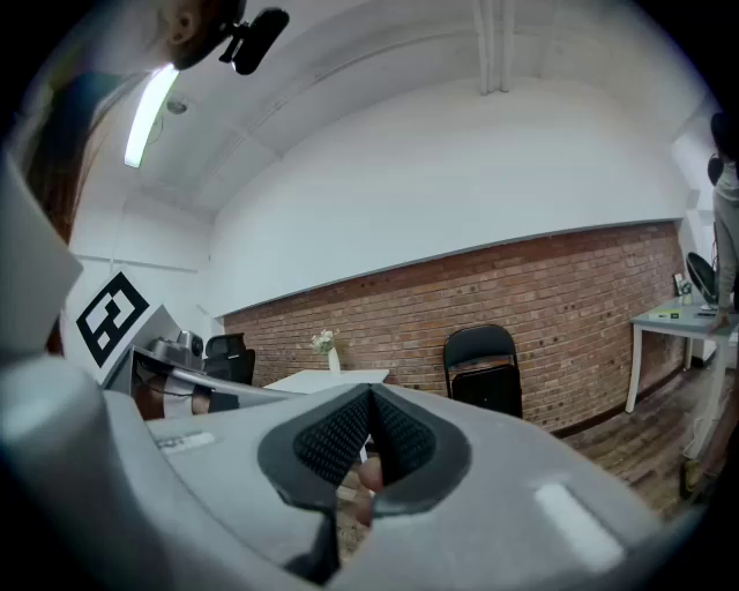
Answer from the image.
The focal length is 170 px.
Query: Need depth of the spot at x=215, y=287 from the camera. Report lengths in m. A rough figure will do. Digits only.
Result: 2.0
Query: Answer this for the image: the spot at x=321, y=261 closer to the camera than the spot at x=471, y=286?
Result: No.
Query: Relative to the camera, is the spot at x=241, y=179 nearer than the spot at x=226, y=373?
Result: No.
Query: depth from camera for the spot at x=267, y=225
Report lengths in m. A rough figure will do. Digits only.
Result: 1.6
Query: Less than 3.9 meters from the camera: is that where the spot at x=249, y=264 is?
Result: Yes.
Query: Distance of the spot at x=249, y=264 relative to the spot at x=215, y=287, in m? A rough figure will do. Digits only.
Result: 1.0
